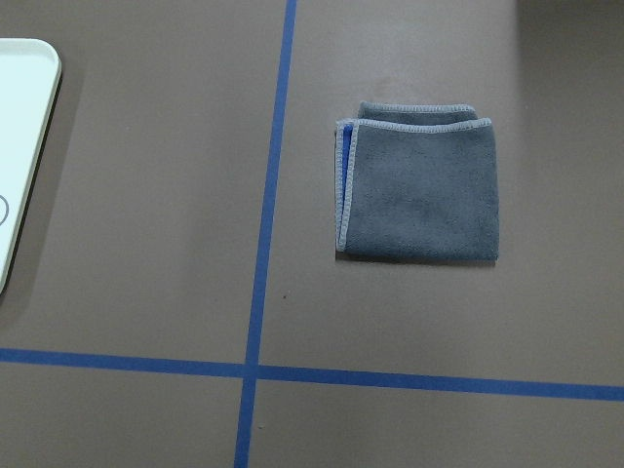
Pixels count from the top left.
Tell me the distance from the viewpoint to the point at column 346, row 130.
382 mm.
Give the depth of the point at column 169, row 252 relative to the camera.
366 mm.
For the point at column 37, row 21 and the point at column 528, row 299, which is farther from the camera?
The point at column 37, row 21.
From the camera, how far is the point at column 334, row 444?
319 mm.
